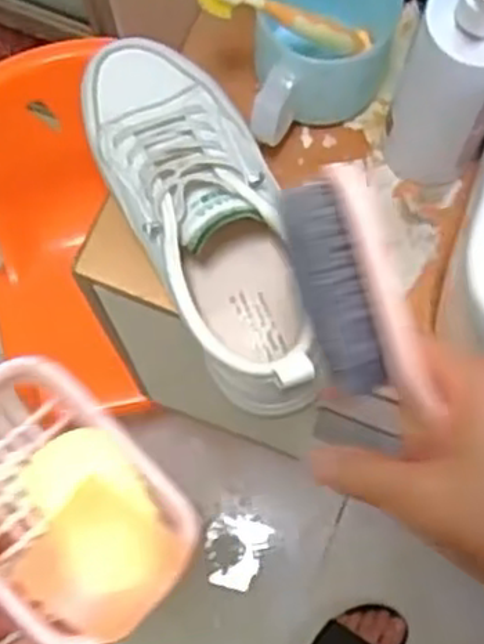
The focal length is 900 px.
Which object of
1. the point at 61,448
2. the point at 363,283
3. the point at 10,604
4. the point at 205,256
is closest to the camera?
the point at 363,283

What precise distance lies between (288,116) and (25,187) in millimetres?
476

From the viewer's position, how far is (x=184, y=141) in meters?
0.514

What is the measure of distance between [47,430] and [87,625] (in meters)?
0.090

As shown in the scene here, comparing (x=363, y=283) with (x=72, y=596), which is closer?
(x=363, y=283)

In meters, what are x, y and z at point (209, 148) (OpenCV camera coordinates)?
(-0.018, -0.097, 0.509)

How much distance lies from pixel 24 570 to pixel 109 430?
70 millimetres

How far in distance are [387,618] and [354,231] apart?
3.151 ft

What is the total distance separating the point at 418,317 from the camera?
54.6 cm

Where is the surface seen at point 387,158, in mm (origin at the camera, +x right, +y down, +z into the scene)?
(93, -105, 576)

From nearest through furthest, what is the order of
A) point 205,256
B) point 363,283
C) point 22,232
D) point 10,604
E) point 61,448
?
point 363,283 → point 10,604 → point 61,448 → point 205,256 → point 22,232

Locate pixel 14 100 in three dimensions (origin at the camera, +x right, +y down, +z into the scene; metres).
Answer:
(-0.219, -0.214, 0.885)

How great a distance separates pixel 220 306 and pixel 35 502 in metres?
0.174

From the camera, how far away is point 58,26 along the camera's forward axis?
1375 millimetres

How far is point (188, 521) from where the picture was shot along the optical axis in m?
0.399

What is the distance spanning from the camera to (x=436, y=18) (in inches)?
17.86

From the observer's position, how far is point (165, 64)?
54.5cm

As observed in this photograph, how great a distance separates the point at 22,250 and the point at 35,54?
0.785ft

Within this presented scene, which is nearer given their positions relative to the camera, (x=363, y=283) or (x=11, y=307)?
(x=363, y=283)

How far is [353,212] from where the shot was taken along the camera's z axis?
325 millimetres

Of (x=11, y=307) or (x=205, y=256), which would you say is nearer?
(x=205, y=256)

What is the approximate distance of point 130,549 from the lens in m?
0.393

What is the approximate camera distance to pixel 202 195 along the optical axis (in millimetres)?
489
